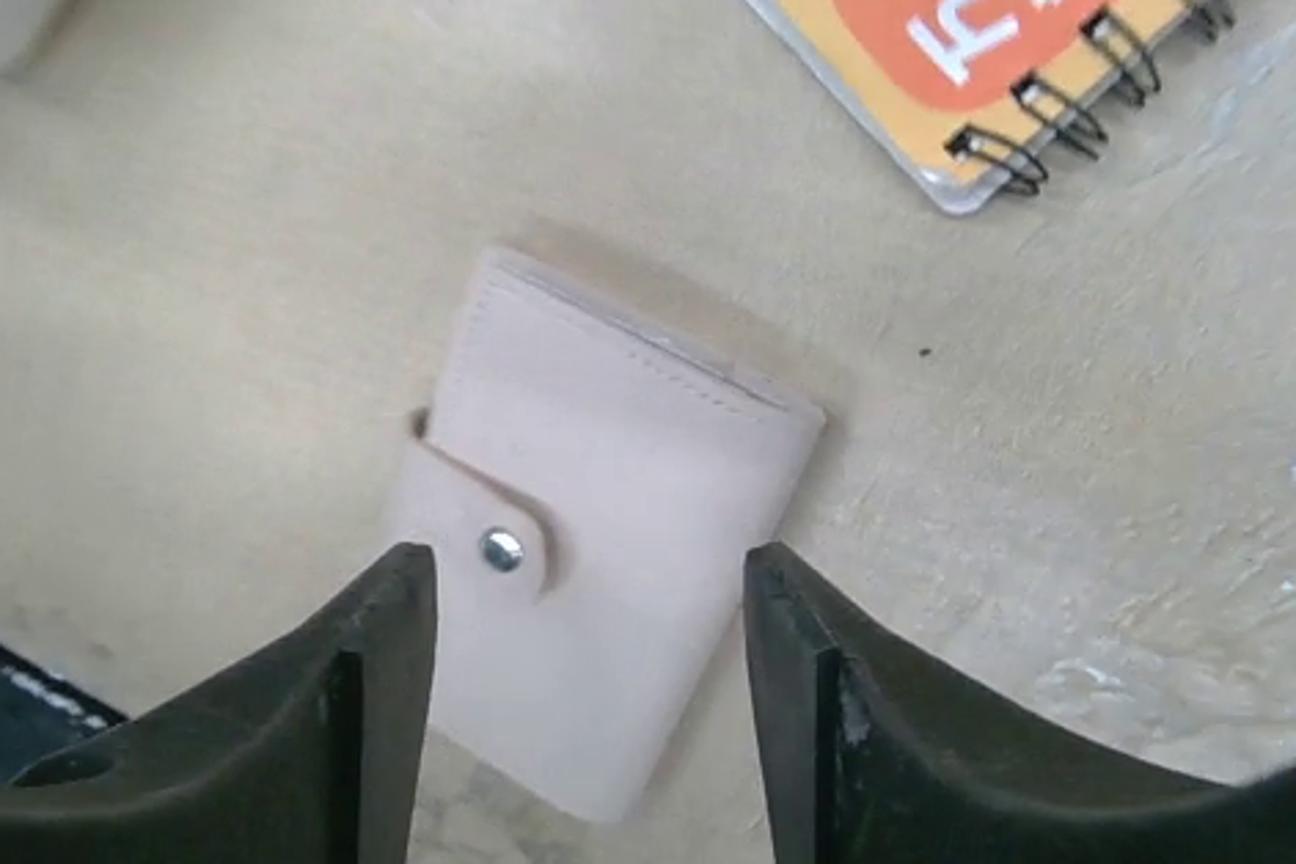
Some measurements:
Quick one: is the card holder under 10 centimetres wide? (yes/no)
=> yes
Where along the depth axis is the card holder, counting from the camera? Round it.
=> 21 centimetres
